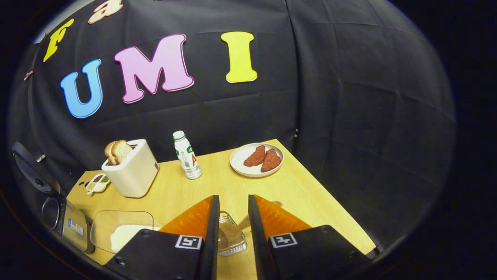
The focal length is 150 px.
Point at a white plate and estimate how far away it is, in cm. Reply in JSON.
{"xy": [239, 163], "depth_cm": 56.7}
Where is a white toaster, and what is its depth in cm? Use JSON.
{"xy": [131, 170], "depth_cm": 40.1}
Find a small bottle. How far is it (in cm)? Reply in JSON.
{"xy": [187, 155], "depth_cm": 48.5}
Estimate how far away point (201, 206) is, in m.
0.115
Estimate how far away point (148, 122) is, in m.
0.653
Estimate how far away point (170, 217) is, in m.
0.345
